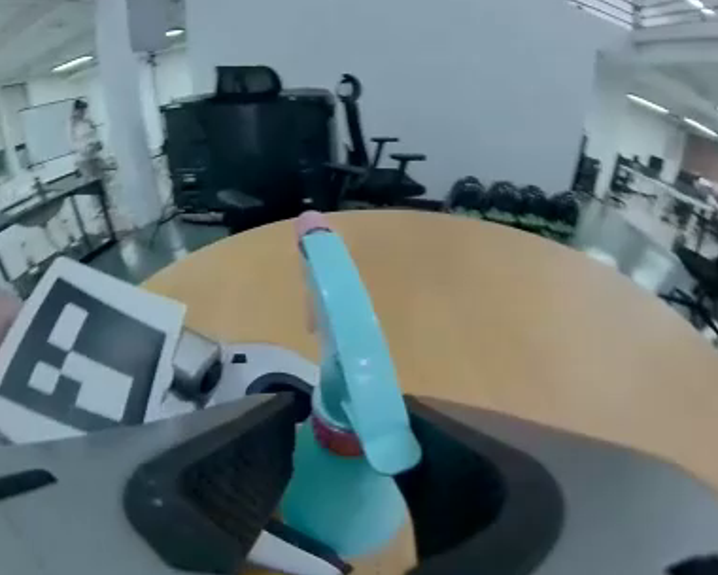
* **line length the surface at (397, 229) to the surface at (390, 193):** 141cm
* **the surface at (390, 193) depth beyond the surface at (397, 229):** 130cm
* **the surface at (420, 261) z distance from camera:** 50cm
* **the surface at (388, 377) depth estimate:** 8cm
